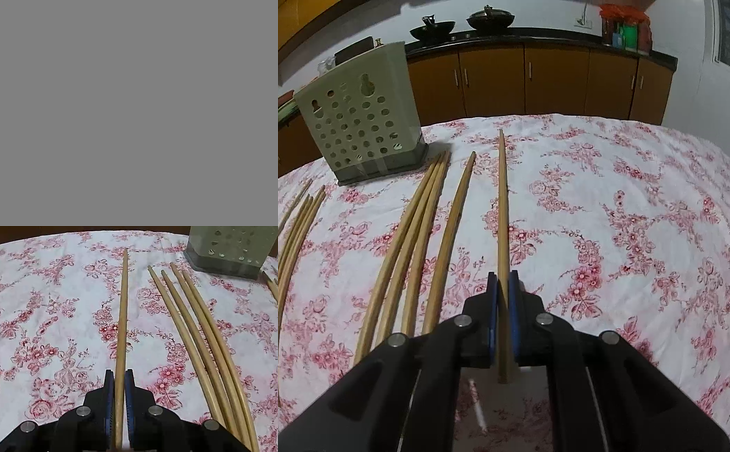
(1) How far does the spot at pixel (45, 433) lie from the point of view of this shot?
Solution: About 60 mm
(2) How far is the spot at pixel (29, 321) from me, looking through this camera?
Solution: About 152 mm
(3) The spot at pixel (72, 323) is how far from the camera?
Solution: About 157 mm
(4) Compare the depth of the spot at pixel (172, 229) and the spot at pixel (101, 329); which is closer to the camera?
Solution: The spot at pixel (101, 329)
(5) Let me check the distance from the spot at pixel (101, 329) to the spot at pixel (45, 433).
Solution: About 109 mm
